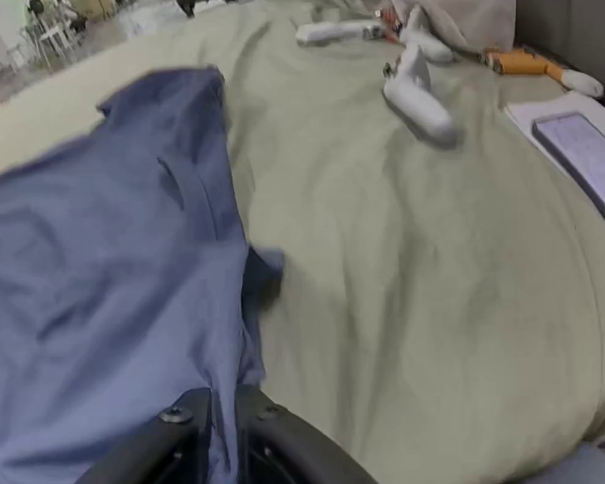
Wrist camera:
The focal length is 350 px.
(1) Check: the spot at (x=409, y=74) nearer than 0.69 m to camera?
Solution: yep
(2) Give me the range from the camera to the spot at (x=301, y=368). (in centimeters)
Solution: 18.0 cm.
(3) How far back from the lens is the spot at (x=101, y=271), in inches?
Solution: Maybe 9.2 in.
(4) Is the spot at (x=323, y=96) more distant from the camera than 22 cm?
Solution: yep
